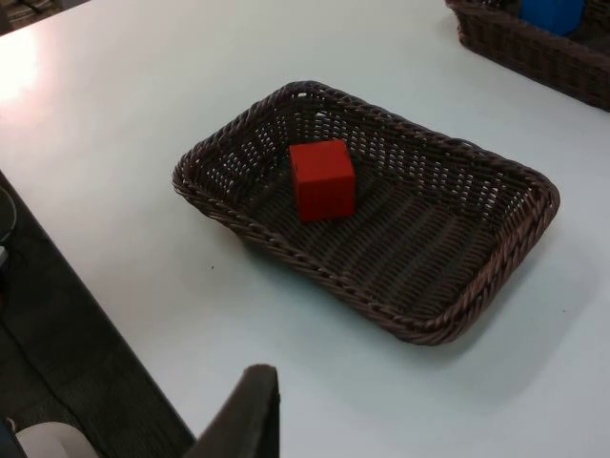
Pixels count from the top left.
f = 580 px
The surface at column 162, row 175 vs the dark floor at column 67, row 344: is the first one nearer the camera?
yes
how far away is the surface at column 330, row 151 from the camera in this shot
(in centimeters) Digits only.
50.9
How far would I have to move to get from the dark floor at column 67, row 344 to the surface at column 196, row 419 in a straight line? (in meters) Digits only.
1.103
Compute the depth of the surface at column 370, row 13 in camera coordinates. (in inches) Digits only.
31.3
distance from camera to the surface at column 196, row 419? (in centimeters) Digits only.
41.8
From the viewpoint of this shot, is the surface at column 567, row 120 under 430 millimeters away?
no
